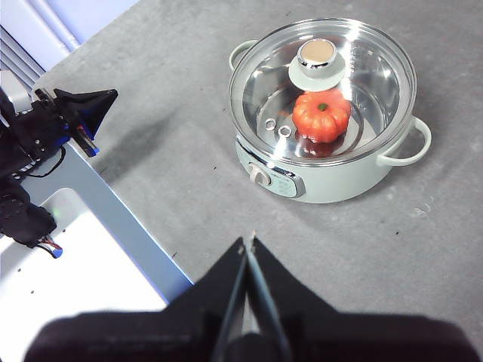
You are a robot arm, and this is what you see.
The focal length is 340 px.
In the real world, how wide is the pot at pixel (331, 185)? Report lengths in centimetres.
22.8 cm, roughly.
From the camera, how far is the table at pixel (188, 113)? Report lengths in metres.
Close to 0.644 m.
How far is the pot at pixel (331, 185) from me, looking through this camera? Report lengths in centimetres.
The camera is 43.4 cm from the pot at pixel (331, 185).
